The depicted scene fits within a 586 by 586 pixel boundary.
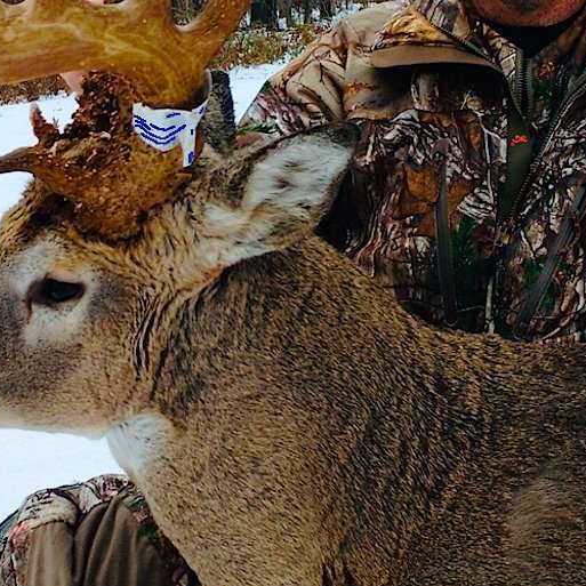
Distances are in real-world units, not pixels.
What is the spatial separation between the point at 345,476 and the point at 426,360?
337 mm

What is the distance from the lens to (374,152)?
147 inches

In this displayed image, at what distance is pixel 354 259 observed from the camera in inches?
148

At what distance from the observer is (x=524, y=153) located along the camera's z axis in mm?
3648

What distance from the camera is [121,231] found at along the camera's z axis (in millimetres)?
2719

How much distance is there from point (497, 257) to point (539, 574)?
1.34 metres

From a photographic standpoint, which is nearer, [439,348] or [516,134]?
[439,348]

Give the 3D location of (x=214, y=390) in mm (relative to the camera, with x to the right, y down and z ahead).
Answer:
(-184, 225, 2732)

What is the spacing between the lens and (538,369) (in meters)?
2.78

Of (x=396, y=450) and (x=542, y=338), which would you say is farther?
(x=542, y=338)

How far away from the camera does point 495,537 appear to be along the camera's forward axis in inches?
99.5

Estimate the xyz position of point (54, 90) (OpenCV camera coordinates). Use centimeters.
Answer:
(-372, -315, 1795)

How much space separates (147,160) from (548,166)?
4.78 feet

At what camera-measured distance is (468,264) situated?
363 cm

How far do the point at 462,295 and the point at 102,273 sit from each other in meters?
1.34

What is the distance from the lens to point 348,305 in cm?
278

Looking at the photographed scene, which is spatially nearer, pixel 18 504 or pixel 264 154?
pixel 264 154

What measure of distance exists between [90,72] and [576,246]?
1.65 metres

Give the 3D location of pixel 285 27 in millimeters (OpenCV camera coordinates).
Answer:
(-188, -6290, 27298)

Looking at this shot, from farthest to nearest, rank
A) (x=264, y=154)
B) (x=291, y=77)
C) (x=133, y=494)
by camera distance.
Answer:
(x=291, y=77) > (x=133, y=494) > (x=264, y=154)

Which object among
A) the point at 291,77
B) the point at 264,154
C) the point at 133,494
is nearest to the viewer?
the point at 264,154

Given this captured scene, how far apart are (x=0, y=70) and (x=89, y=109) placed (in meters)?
0.22

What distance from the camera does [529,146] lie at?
12.0 ft
